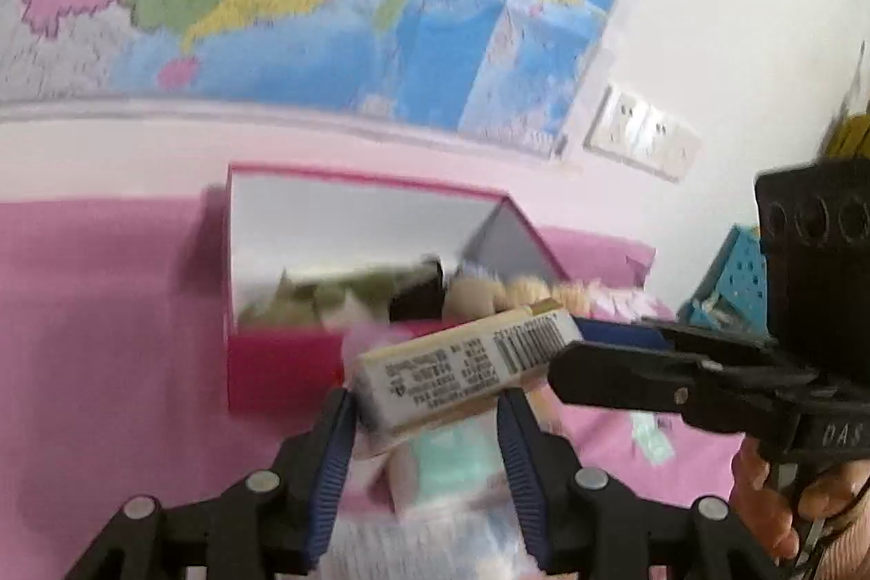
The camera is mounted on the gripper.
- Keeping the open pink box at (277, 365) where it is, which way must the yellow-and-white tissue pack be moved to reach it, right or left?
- Left.
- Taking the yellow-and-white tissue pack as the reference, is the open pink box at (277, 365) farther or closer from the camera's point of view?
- Farther.
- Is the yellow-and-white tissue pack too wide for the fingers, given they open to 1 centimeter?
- Yes.
